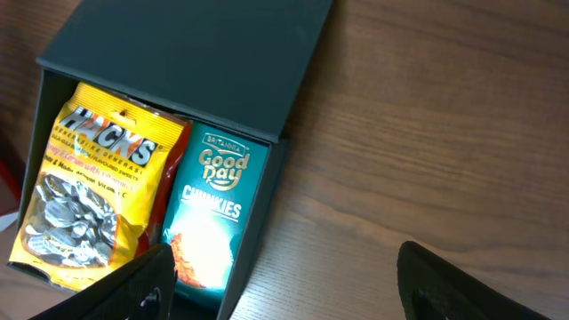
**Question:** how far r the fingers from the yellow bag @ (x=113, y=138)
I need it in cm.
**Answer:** Distance from the fingertips to the yellow bag: 20.1 cm.

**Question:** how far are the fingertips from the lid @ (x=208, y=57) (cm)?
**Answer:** The lid sits 17.6 cm from the gripper's fingertips.

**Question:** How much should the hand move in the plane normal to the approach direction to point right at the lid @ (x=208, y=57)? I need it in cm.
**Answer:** Move 5.7 cm left and 5.0 cm up.

